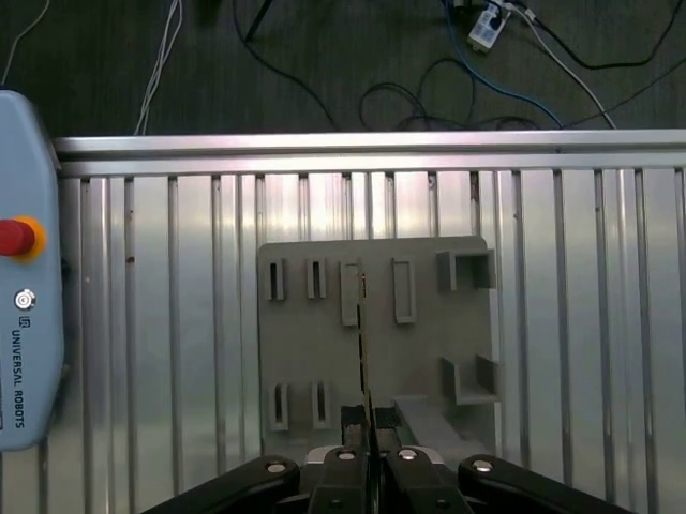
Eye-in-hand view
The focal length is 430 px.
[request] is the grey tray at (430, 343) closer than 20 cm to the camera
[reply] No
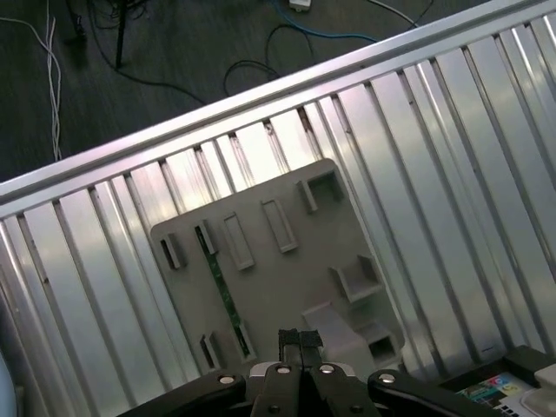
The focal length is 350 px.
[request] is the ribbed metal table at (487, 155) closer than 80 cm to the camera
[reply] Yes
